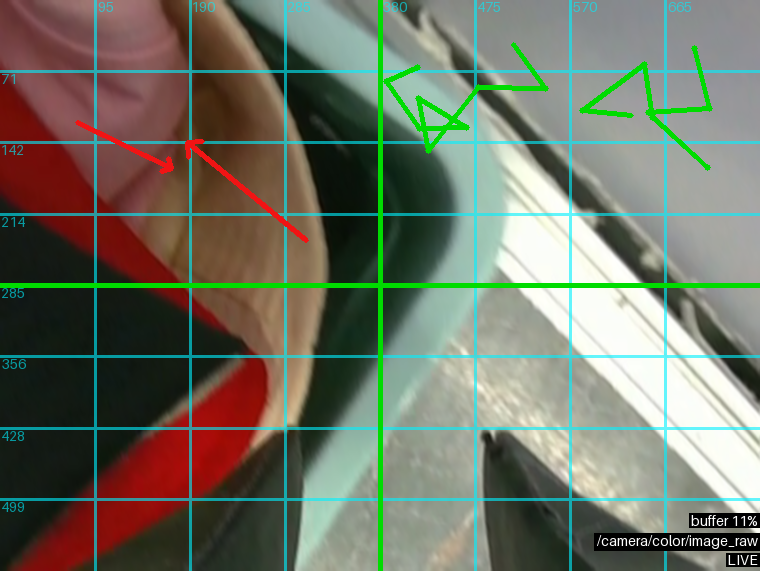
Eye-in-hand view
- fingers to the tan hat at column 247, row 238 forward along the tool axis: 0.059 m.
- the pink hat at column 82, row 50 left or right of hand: Left.
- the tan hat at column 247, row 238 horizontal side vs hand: Left.
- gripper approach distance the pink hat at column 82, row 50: 0.058 m.
